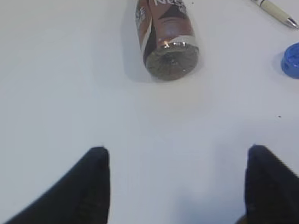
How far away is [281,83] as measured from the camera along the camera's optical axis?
39.0cm

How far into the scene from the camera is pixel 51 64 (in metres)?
0.417

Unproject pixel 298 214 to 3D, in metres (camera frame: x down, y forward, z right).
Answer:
(0.021, 0.080, 0.031)

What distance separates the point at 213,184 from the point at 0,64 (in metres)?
0.260

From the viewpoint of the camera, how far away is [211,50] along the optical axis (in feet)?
1.366

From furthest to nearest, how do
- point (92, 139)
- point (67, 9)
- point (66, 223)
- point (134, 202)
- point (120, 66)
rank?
point (67, 9) > point (120, 66) > point (92, 139) > point (134, 202) > point (66, 223)

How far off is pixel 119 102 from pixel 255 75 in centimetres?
14.7

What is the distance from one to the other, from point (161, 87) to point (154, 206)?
0.122 metres

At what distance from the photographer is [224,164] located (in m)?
0.351

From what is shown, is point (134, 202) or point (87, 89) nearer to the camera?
point (134, 202)

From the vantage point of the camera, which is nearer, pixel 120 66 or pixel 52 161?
pixel 52 161

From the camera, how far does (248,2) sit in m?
0.450

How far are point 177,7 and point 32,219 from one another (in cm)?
32.7

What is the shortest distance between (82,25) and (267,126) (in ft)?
0.788

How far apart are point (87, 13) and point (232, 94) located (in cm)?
20.2

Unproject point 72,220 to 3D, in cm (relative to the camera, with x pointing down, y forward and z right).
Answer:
(2.3, 8.4, -1.6)

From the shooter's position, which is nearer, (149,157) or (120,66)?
(149,157)

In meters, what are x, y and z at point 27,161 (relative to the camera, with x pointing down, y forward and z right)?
(0.045, 0.363, -0.111)

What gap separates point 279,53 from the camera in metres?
0.409

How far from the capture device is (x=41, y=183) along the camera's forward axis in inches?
13.86

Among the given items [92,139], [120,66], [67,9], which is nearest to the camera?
[92,139]

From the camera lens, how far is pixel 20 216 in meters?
0.084

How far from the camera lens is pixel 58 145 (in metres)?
0.369
